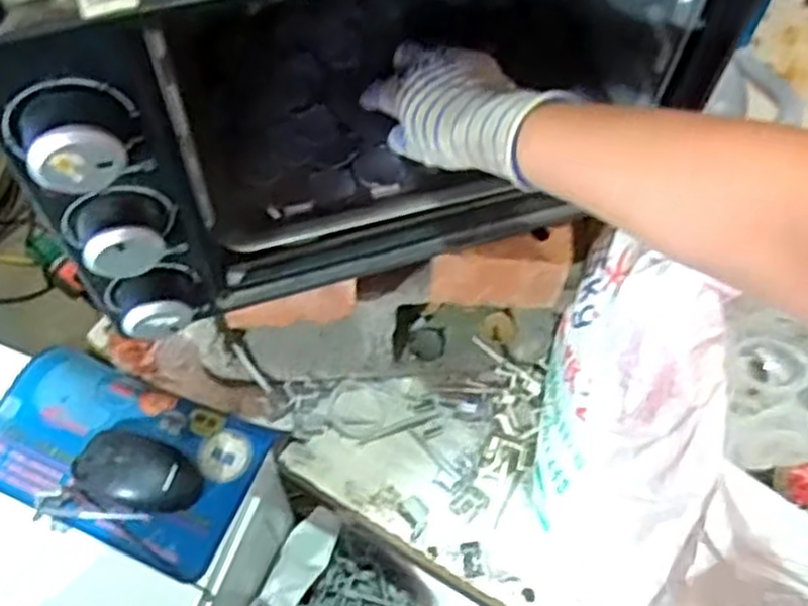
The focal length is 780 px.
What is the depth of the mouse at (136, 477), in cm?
70.8
